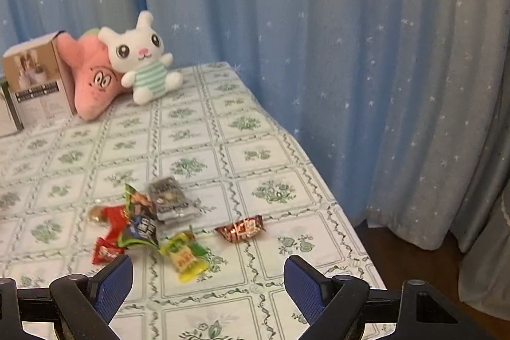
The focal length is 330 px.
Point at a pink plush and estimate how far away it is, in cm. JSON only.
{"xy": [97, 82], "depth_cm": 66.4}
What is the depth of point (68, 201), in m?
0.455
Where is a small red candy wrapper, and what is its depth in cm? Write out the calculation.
Pixel: (242, 230)
Endpoints: (222, 236), (262, 223)
Span in pixels = √((262 - 222)² + (236 - 223)²) = 42 px
True span ≈ 4.5 cm
Depth = focal length · true span / span in pixels = 330 · 4.5 / 42 = 35.4 cm
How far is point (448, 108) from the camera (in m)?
0.830
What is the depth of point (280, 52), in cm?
86.9
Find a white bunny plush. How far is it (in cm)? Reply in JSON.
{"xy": [136, 56], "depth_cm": 62.7}
